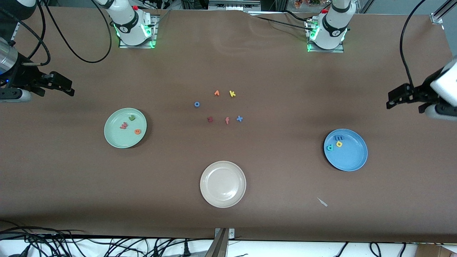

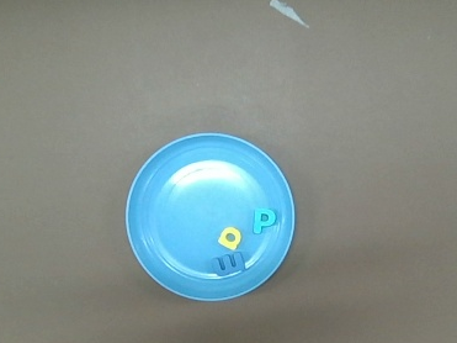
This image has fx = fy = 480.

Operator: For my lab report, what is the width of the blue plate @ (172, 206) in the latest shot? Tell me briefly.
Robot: Roughly 7.8 inches.
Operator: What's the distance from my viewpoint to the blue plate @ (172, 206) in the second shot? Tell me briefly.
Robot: Depth: 22.6 inches.
